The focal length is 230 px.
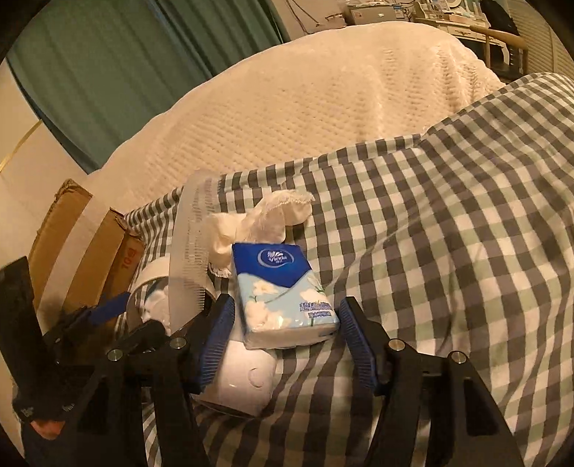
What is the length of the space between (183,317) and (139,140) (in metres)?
0.496

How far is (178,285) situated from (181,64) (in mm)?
2162

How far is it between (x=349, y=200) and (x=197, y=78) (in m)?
2.215

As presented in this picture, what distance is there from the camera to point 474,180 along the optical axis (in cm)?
10.2

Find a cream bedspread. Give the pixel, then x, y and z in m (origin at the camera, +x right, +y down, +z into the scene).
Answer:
(306,105), at (0.024, -0.154, 0.240)

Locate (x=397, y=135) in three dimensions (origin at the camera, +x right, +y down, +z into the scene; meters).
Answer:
(0.110, -0.098, 0.190)

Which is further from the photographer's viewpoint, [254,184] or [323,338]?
[254,184]

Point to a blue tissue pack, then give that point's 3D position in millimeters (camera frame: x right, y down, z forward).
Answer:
(284, 292), at (-1, 32, 118)

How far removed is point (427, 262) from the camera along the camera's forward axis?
10.2 cm

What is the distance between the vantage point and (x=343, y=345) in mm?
105

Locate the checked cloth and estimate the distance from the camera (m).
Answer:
(453, 222), 0.098 m

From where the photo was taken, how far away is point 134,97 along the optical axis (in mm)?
1002

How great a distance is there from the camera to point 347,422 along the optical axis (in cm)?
7.0

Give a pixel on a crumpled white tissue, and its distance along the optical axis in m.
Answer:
(262, 219), 0.153 m

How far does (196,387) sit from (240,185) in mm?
188

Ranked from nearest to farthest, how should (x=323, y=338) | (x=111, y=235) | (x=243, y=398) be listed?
1. (x=243, y=398)
2. (x=323, y=338)
3. (x=111, y=235)

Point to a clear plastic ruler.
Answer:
(189,263)

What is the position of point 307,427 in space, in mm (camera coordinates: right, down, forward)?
(9, 87, 74)

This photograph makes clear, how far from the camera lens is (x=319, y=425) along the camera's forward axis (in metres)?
0.073

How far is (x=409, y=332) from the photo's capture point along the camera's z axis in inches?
3.57

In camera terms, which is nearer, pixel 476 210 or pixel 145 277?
pixel 476 210

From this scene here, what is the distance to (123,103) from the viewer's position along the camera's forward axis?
3.054ft
